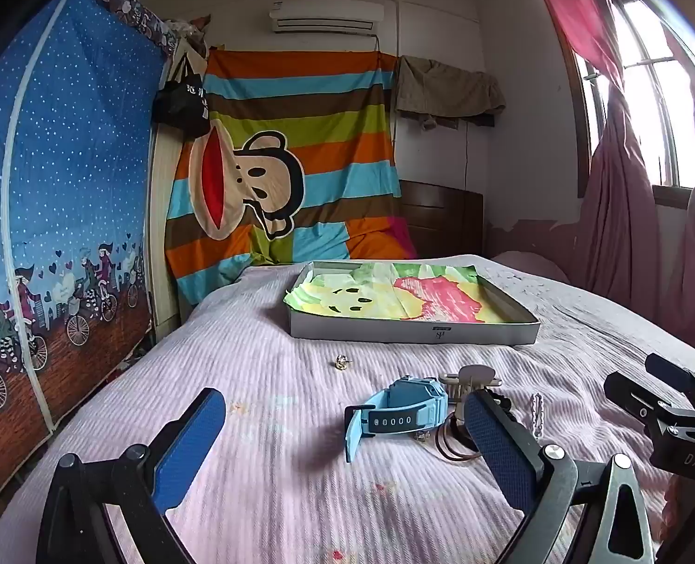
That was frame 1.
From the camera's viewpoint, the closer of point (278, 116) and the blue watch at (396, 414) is the blue watch at (396, 414).
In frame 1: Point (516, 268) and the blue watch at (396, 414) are 125.1 centimeters apart.
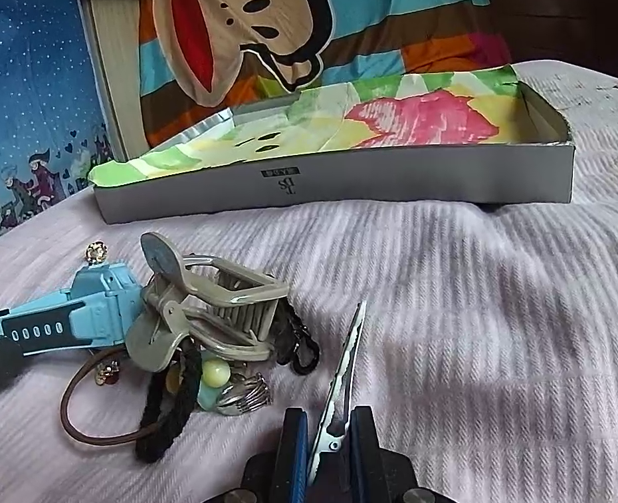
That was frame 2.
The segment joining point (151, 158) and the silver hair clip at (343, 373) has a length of 33.7 centimeters.
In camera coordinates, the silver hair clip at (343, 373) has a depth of 12.2 centimeters.
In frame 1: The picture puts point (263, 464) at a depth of 14.1 centimeters.
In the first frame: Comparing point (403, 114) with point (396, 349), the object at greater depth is point (403, 114).
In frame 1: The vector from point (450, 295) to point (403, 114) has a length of 168.7 centimeters.
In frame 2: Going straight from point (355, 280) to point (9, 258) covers 26.3 centimeters.
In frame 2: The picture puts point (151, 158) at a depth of 38.2 centimeters.
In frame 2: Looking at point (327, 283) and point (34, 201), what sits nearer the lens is point (327, 283).
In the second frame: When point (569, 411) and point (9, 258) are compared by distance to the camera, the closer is point (569, 411).
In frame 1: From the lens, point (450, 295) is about 50.8 centimeters away.
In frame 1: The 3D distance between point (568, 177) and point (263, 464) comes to 160.0 centimeters.
